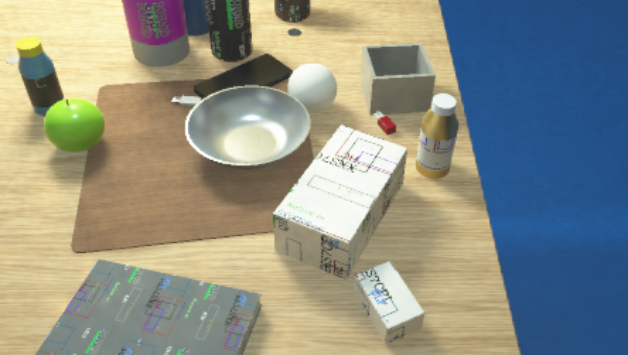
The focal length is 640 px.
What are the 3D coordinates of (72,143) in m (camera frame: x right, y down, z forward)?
(-0.305, -0.045, 0.855)

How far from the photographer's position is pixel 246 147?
89.3 centimetres

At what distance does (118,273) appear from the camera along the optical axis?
0.728 m

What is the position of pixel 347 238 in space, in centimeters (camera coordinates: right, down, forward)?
(3.7, 6.6, 70.2)

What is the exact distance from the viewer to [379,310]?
0.678 metres

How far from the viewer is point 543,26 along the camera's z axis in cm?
254.7

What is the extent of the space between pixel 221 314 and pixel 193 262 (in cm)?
9.7

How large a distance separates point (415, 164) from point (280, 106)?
210mm

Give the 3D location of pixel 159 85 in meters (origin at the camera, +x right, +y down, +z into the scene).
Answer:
(-0.232, -0.140, 0.997)

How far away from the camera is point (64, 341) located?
0.671 m

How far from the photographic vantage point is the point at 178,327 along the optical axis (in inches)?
26.78

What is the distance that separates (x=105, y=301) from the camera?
0.703 meters

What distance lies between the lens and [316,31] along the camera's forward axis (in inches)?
43.91

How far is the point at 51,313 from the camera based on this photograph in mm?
718
